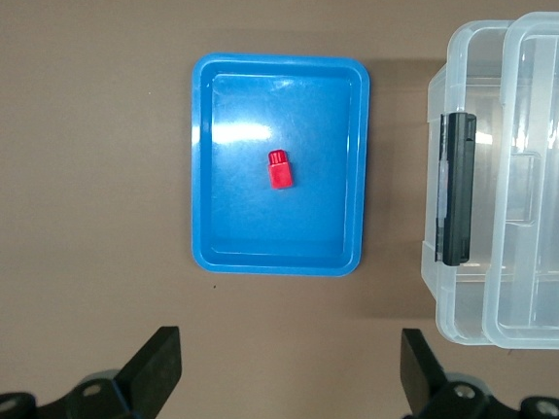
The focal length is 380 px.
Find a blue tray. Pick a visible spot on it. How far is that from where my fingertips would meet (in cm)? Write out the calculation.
Where the fingertips would meet: pixel (290, 350), depth ≈ 16.4 cm
Blue tray: pixel (258, 104), depth ≈ 59.5 cm
Ahead = object depth - fingertip depth = 59.5 - 16.4 = 43.1 cm
Right of the fingertips ≈ -7.8 cm
Down from the fingertips ≈ -22.6 cm
Total distance = sqrt(ahead^2 + right^2 + down^2) = sqrt(43.1^2 + (-7.8)^2 + (-22.6)^2) = 49.3 cm
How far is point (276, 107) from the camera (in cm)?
59.6
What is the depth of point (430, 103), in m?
0.59
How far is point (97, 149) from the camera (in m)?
0.60
